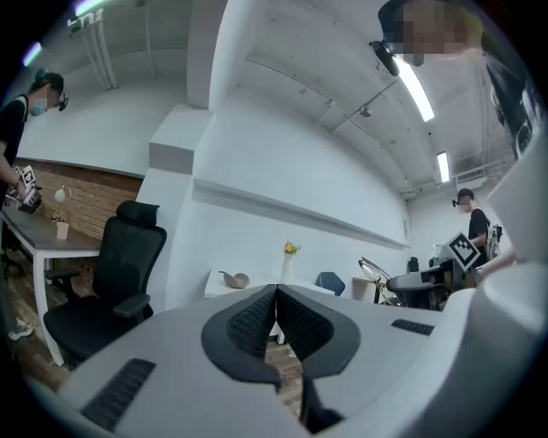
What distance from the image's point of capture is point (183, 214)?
93.4 centimetres

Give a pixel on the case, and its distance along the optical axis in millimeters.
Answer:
(234, 279), 651 millimeters

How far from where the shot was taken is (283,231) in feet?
4.65

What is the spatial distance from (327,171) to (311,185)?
464 millimetres

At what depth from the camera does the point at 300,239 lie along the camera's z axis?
1490 millimetres

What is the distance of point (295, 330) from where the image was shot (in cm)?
7.7

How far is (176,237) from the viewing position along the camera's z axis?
86.1cm

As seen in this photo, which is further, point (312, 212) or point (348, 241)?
point (348, 241)

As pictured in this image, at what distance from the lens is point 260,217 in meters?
1.34

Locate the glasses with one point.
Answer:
(377, 275)

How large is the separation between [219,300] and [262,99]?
234.5 centimetres

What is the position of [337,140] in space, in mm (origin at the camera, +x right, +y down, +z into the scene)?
(1213, -1492, 2082)

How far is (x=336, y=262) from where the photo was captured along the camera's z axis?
167.4cm

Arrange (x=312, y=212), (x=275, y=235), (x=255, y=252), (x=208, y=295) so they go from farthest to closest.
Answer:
(x=312, y=212) → (x=275, y=235) → (x=255, y=252) → (x=208, y=295)

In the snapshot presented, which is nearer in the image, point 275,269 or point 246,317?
point 246,317

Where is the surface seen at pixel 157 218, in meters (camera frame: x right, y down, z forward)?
(-0.878, -0.005, 0.780)

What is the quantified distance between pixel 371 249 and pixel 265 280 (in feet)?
7.44

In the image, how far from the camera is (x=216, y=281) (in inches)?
27.77

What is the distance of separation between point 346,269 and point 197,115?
2.63 meters
